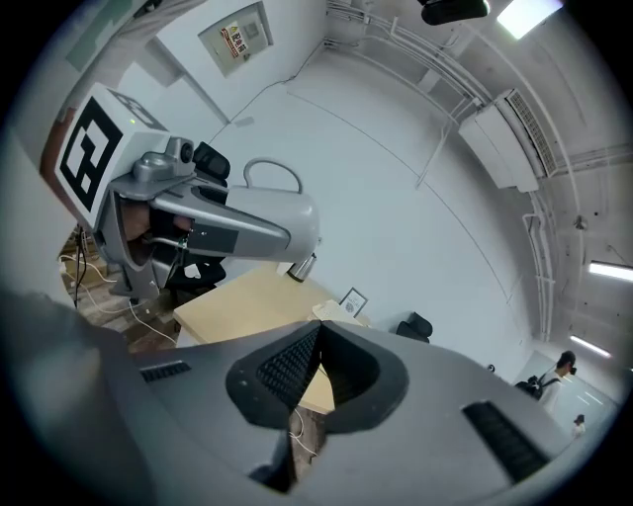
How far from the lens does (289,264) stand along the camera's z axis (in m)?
0.929

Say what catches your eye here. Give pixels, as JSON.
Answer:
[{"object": "cup", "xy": [284, 214]}]

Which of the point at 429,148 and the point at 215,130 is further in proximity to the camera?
the point at 429,148

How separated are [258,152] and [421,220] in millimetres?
1674

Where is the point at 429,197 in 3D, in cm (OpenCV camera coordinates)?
(108.3, -52.8, 122.0)

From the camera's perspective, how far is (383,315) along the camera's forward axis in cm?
133.6

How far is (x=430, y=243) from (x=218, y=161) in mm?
2000

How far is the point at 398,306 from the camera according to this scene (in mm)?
1326

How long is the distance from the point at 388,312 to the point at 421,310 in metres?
0.400

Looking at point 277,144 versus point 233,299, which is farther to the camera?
point 277,144

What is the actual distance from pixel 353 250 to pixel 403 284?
1.959 ft

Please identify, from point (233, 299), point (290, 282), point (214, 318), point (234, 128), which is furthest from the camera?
point (234, 128)

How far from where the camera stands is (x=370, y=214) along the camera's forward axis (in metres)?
1.249

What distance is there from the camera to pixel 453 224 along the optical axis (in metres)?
1.239

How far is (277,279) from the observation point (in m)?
0.862

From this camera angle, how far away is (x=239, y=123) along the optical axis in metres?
1.108

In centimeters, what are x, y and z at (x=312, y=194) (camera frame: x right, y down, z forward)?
(-6.0, -49.1, 124.0)

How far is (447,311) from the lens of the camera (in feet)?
4.363
